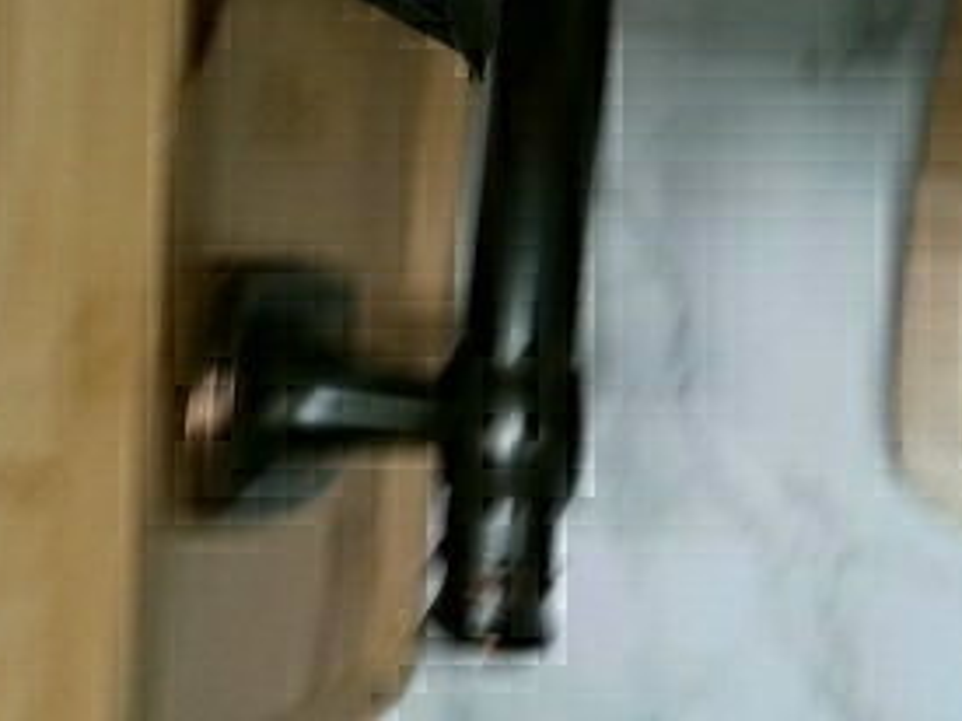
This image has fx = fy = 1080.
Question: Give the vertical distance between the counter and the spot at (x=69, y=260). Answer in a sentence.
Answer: Its height is 132 millimetres.

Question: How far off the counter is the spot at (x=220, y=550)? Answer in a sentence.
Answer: Its height is 100 millimetres.

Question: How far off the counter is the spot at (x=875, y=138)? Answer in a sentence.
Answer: Its height is 0 millimetres.

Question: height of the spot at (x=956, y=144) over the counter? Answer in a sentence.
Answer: Its height is 18 millimetres.

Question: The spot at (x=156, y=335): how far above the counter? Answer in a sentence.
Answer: Its height is 129 millimetres.

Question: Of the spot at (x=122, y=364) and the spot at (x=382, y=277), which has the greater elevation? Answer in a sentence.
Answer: It's the spot at (x=122, y=364).

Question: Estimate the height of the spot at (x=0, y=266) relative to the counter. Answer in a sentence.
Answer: Its height is 133 millimetres.

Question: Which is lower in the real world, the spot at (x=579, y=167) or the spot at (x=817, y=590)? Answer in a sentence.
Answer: The spot at (x=817, y=590) is lower.

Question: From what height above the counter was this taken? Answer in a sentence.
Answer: It's 268 millimetres up.

